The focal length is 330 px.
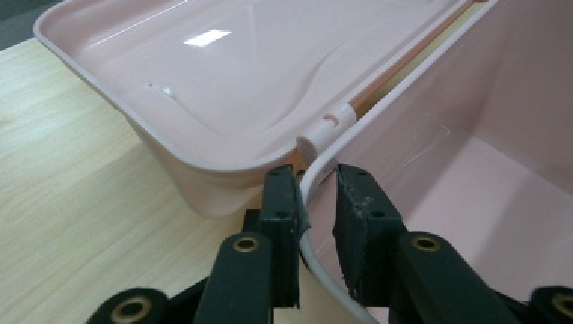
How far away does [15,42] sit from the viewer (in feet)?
3.934

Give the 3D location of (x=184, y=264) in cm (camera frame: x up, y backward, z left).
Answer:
(-6.3, -20.0, 6.2)

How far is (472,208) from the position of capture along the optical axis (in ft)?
0.739

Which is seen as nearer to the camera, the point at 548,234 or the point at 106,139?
the point at 548,234

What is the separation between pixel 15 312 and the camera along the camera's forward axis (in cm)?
18.1

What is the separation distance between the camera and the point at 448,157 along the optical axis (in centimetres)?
24.7

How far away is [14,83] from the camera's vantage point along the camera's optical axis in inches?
10.88

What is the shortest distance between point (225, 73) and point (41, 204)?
15.1cm

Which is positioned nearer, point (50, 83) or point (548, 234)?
point (548, 234)

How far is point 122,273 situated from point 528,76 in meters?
0.287

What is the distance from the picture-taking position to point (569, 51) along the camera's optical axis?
7.56 inches

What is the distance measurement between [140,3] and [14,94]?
5.90 inches

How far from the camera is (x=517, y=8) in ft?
0.611

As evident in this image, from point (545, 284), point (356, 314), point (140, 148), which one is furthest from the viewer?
point (140, 148)

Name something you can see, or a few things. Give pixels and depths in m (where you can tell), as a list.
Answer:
- lid [219,71]: 0.212 m
- hinge [326,127]
- box [324,169]

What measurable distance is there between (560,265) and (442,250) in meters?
0.205

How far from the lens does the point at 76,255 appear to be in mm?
200

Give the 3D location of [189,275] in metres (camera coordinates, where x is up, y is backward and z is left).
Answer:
(-0.068, -0.196, 0.059)
